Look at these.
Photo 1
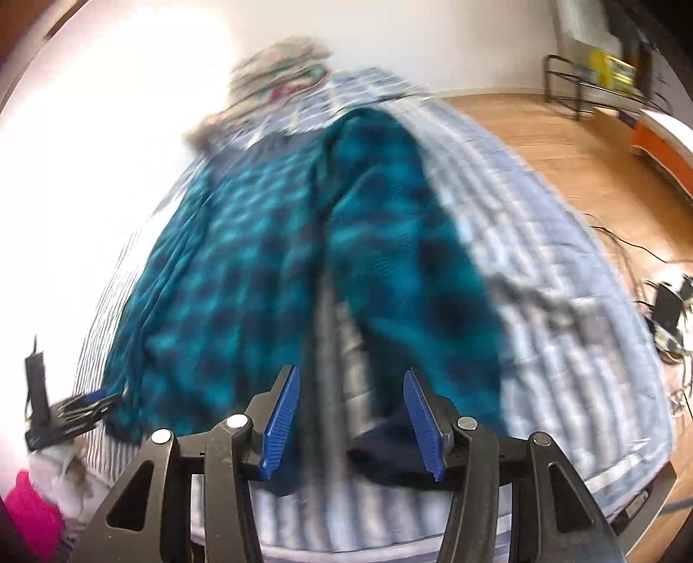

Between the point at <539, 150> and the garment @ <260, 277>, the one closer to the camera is the garment @ <260, 277>.
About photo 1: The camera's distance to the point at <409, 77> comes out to 123 cm.
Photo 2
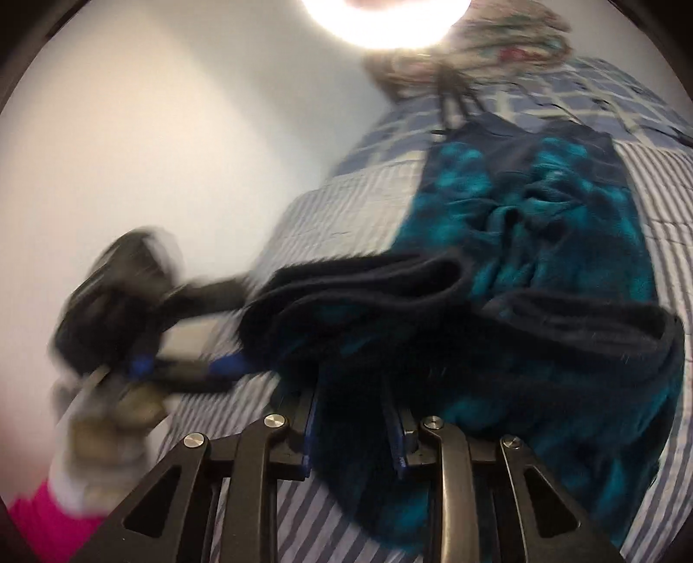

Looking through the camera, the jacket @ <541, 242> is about 15 cm away.
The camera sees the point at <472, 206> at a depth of 23 cm.
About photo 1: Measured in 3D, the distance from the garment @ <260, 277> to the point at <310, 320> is 8 cm.
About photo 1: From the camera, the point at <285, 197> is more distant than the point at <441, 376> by 19 cm.
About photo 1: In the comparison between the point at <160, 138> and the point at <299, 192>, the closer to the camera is the point at <299, 192>.
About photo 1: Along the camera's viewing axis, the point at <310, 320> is 22 cm out.
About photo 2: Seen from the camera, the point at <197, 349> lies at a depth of 48 cm.
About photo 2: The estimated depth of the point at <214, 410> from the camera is 34 cm.
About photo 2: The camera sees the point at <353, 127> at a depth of 71 cm.
